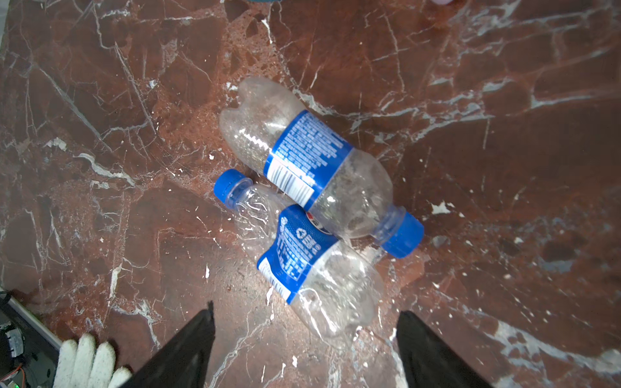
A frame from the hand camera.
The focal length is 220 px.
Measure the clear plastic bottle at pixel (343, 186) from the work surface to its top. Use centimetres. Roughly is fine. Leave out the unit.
7
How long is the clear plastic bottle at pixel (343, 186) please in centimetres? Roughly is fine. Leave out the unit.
14
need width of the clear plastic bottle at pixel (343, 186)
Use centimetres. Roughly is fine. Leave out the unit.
5
